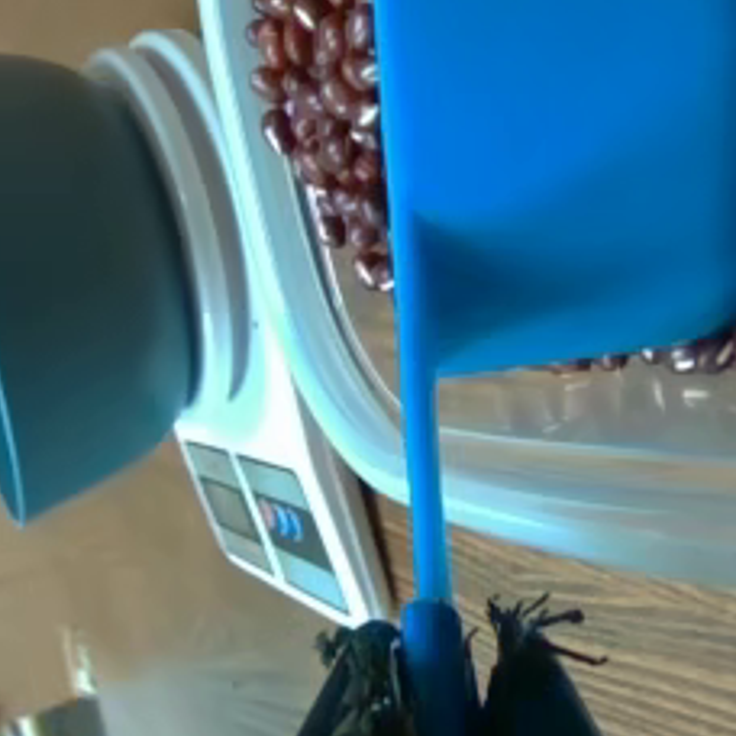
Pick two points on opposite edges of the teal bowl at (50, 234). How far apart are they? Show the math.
True size ≈ 13.8 cm
Edge pixels: (0, 56), (114, 473)
Size in pixels = √((114 - 0)² + (473 - 56)²) = 432 px
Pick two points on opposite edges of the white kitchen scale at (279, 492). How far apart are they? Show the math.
True size ≈ 21.2 cm
Edge pixels: (118, 49), (323, 614)
Size in pixels = √((323 - 118)² + (614 - 49)²) = 601 px
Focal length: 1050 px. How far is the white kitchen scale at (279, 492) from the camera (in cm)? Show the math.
Depth = focal length · true size / size in pixels = 1050 · 21.2 / 601 = 37.0 cm
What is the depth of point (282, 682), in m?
0.499
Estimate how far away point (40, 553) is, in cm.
113.6
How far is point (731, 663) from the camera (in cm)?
21.8
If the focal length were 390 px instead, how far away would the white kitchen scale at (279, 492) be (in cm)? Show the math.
Depth = focal length · true size / size in pixels = 390 · 21.2 / 601 = 13.8 cm
